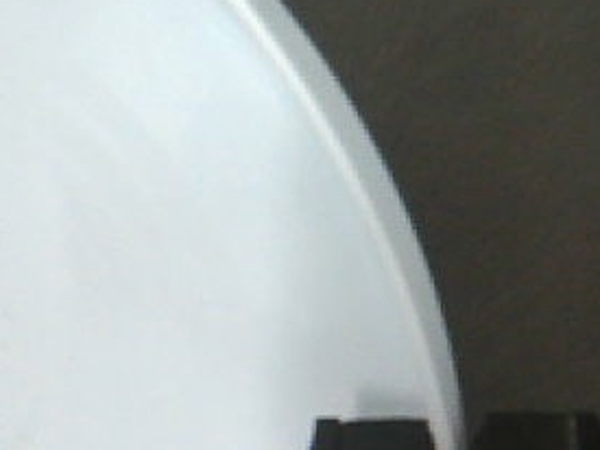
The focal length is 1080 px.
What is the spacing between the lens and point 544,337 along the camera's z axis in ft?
1.198

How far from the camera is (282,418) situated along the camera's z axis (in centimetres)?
13.9

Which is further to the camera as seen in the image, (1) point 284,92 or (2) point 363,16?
(2) point 363,16

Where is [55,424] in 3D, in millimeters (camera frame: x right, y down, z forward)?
(-34, 28, 159)

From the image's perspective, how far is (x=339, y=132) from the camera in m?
0.120

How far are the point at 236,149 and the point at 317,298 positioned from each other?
0.021 metres

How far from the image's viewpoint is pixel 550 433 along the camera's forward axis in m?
0.104

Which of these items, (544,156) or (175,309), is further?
(544,156)

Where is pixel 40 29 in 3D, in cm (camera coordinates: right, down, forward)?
(-3.2, -2.5, 14.1)

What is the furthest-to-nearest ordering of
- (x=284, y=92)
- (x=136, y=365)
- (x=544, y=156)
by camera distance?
(x=544, y=156)
(x=136, y=365)
(x=284, y=92)

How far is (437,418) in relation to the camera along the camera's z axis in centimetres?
11.4

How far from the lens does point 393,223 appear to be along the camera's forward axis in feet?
0.385

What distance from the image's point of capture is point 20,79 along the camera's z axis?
0.145 metres

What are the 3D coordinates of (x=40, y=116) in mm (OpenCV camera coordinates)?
(-33, -14, 146)

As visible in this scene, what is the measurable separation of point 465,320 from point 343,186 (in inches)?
10.14

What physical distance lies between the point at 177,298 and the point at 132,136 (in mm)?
22

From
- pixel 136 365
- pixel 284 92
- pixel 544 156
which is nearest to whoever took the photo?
pixel 284 92

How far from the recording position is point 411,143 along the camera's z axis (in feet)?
1.309

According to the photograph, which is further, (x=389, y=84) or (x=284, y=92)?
(x=389, y=84)

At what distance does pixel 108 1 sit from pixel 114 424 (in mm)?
58

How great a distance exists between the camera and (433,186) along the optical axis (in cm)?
39.2

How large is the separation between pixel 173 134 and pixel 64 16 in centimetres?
2.0

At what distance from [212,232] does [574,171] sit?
26.4cm
